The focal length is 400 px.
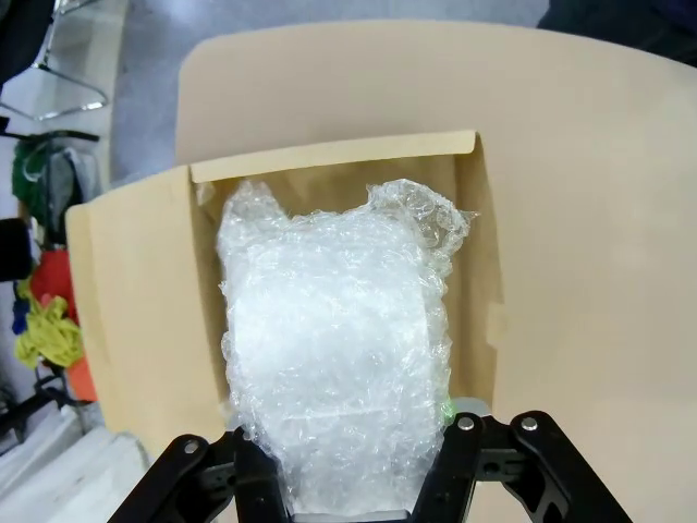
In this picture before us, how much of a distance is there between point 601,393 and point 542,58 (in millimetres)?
313

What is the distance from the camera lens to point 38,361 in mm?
1230

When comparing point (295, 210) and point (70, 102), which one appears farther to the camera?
point (70, 102)

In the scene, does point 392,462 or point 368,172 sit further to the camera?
point 368,172

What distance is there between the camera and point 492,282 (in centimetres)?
23.7

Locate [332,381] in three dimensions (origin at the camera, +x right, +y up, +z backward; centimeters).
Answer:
(-0.4, -2.6, -8.8)

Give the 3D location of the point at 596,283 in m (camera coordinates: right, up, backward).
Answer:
(0.214, -0.015, -0.301)

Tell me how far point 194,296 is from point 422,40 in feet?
0.877

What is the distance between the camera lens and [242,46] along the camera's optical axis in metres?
0.305

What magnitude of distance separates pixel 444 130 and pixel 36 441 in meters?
1.822

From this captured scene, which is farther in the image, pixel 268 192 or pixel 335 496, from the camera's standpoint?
pixel 268 192

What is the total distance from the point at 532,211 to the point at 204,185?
0.250 meters

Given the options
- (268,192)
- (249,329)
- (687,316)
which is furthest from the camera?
(687,316)

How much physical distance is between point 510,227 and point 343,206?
5.38 inches

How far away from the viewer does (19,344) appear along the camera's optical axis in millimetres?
1123

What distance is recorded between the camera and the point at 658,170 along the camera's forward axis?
279 millimetres

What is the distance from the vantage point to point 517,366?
319 mm

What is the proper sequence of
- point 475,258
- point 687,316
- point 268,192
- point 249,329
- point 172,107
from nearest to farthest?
point 249,329 < point 268,192 < point 475,258 < point 687,316 < point 172,107

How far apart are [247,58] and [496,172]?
23.4 cm

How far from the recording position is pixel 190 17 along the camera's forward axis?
1.177m

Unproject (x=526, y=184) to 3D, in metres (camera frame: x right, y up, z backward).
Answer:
(0.143, 0.067, -0.297)

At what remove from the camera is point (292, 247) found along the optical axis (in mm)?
97

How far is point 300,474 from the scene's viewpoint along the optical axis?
91 millimetres
